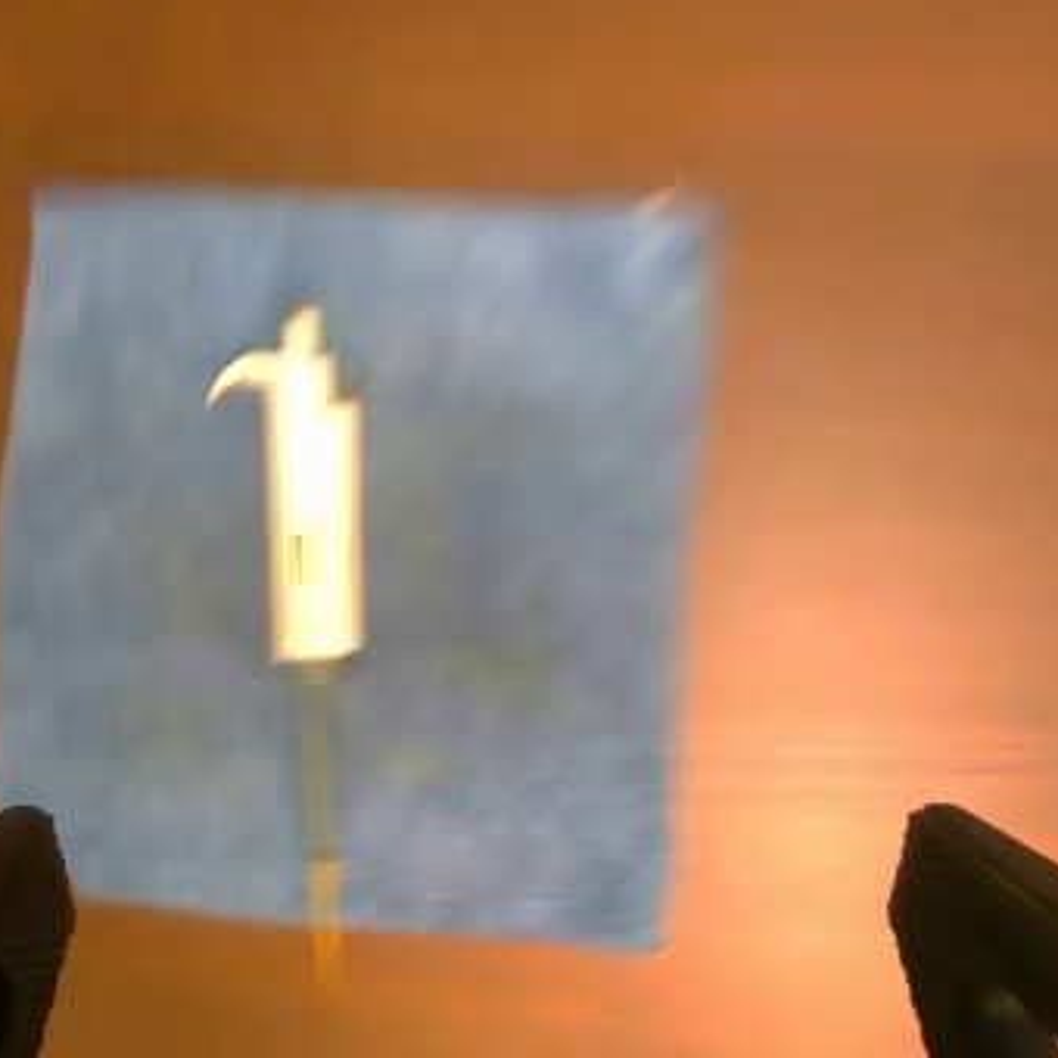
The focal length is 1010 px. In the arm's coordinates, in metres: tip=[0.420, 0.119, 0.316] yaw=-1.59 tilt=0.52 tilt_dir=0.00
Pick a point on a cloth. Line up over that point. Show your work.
Cloth: at (508, 561)
Spot straight below the gripper: (513, 632)
Offset right in the image: about -0.003 m
Offset up in the image: about 0.029 m
Image right, in the arm's axes = (cos(yaw), sin(yaw)) = (cos(-1.59), sin(-1.59)) = (-0.019, -1.000)
Image up, in the arm's axes = (-sin(yaw), cos(yaw)) = (1.000, -0.019)
Move = offset right * image right + offset up * image up = -0.003 * (-0.019, -1.000) + 0.029 * (1.000, -0.019) = (0.029, 0.002) m
New position = tip + move = (0.420, 0.119) + (0.029, 0.002) = (0.449, 0.121) m
Distance to move = sqrt(0.029^2 + 0.002^2) = 0.029 m
Lined up before the move (within 0.02 m)? 0.029 >= 0.02, so no
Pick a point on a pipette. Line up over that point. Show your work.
Pipette: at (309, 524)
Spot straight below the gripper: (513, 632)
Offset right in the image: about -0.086 m
Offset up in the image: about 0.043 m
Image right, in the arm's axes = (cos(yaw), sin(yaw)) = (cos(-1.59), sin(-1.59)) = (-0.019, -1.000)
Image up, in the arm's axes = (-sin(yaw), cos(yaw)) = (1.000, -0.019)
Move = offset right * image right + offset up * image up = -0.086 * (-0.019, -1.000) + 0.043 * (1.000, -0.019) = (0.045, 0.085) m
New position = tip + move = (0.420, 0.119) + (0.045, 0.085) = (0.465, 0.204) m
Distance to move = sqrt(0.045^2 + 0.085^2) = 0.096 m
Lined up before the move (within 0.02 m)? 0.096 >= 0.02, so no
